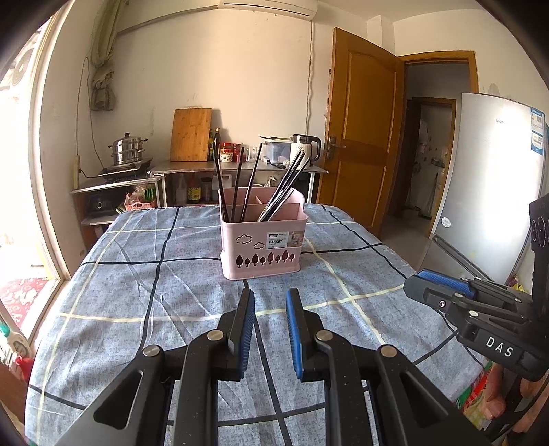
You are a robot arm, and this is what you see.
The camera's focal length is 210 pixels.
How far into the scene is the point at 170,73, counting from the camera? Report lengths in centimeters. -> 114.7 cm or so.
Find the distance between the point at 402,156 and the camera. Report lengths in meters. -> The camera is 2.565 m from the point at 402,156.
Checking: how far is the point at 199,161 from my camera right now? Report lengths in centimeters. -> Depth: 150.3 cm.
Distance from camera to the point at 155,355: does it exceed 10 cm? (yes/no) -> no
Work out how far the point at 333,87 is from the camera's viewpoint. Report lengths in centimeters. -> Roughly 120.4 cm from the viewpoint.
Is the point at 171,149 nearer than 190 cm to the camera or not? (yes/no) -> yes
